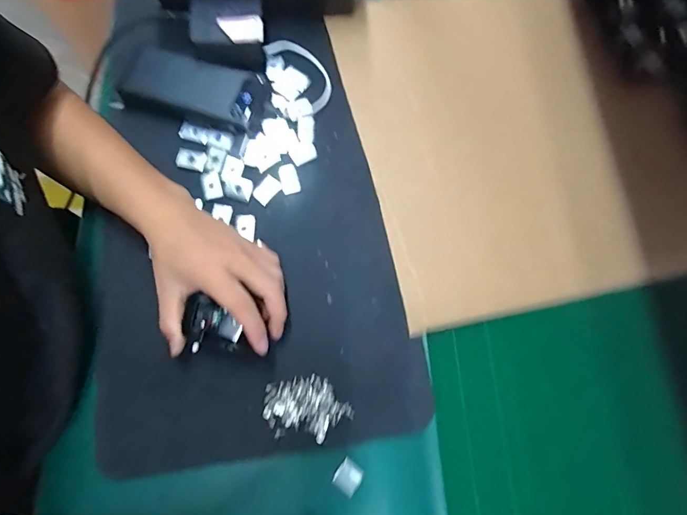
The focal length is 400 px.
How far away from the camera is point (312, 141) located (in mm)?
447

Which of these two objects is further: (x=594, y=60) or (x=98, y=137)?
(x=594, y=60)

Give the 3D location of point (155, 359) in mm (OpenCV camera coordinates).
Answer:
(-174, 95, 374)

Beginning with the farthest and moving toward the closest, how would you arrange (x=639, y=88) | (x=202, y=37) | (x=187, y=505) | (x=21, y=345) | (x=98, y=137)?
(x=639, y=88) > (x=202, y=37) > (x=98, y=137) > (x=187, y=505) > (x=21, y=345)

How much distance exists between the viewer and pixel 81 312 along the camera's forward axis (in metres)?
0.362

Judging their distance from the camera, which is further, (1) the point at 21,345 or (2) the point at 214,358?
(2) the point at 214,358

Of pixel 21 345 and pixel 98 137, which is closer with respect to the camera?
pixel 21 345

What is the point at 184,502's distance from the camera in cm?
33.9

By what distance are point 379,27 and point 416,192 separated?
0.786 ft

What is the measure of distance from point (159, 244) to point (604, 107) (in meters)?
0.514

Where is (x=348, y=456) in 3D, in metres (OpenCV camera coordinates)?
(0.005, 0.177, 0.359)

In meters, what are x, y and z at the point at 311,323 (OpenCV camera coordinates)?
(-0.030, 0.064, 0.388)

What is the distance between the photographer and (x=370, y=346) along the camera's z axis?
1.251ft

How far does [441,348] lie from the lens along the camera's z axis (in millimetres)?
407

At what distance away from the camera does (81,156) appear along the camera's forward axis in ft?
1.193

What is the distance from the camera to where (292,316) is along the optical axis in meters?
0.388

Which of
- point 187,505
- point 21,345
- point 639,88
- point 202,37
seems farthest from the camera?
point 639,88

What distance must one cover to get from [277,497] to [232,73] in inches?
16.87

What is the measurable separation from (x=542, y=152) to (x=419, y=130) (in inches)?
5.48

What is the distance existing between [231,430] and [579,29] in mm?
642

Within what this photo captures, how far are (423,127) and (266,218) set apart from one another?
0.688 feet

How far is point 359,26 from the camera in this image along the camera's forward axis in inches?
20.08

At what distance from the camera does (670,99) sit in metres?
0.477
